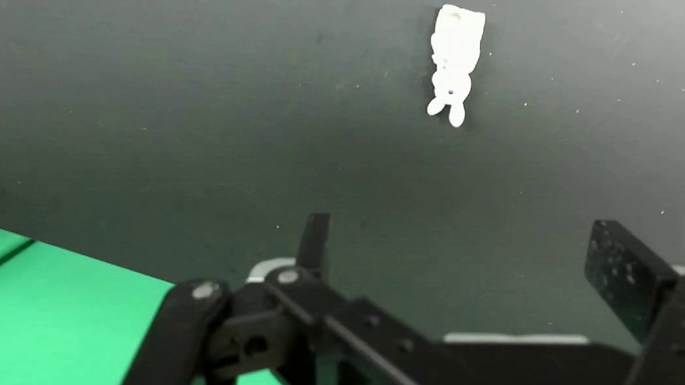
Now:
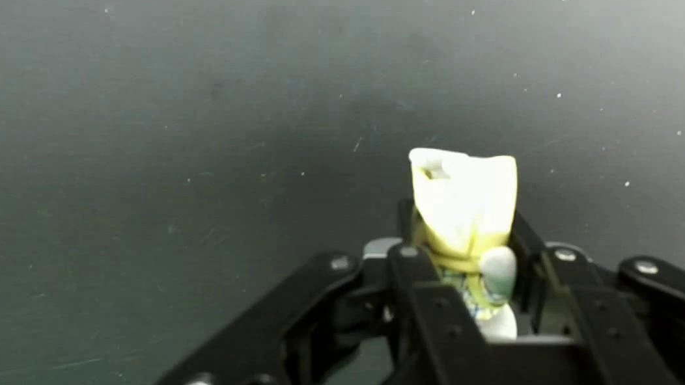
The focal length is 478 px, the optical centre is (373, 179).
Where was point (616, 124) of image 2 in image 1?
[520, 71]
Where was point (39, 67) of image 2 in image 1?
[235, 21]
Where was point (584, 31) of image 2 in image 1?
[503, 21]
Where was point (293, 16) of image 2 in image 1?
[360, 5]
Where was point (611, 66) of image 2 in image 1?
[517, 40]
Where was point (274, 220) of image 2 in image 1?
[340, 110]
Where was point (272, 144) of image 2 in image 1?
[343, 68]
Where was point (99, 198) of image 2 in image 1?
[254, 91]
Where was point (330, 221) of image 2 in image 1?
[369, 112]
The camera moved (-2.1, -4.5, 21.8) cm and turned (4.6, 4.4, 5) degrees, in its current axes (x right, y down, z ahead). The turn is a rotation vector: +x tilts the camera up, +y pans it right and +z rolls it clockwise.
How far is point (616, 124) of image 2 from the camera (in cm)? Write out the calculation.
Match in image 1: (520, 71)
Lens distortion: small
Corrected for the turn = (520, 71) rotated by (-4.6, -4.4, -5) degrees = (471, 102)
Shift in x = 471 - 616 = -145 px
Pixels from centre = 471 - 373 = 98 px
Depth = (focal length · move right - pixels from centre · move ahead) / shift = (478 · (-2.1) - 98 · 21.8) / (-145) = (-1003.8 - 2136.4) / (-145) = -3140.2 / (-145) = 21.7 cm
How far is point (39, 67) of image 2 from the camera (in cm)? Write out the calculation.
Match in image 1: (235, 21)
Lens distortion: small
Corrected for the turn = (235, 21) rotated by (-4.6, -4.4, -5) degrees = (186, 73)
Shift in x = 186 - 39 = 147 px
Pixels from centre = 186 - 373 = -187 px
Depth = (focal length · move right - pixels from centre · move ahead) / shift = (478 · (-2.1) - (-187) · 21.8) / 147 = (-1003.8 - (-4076.6)) / 147 = 3072.8 / 147 = 20.9 cm
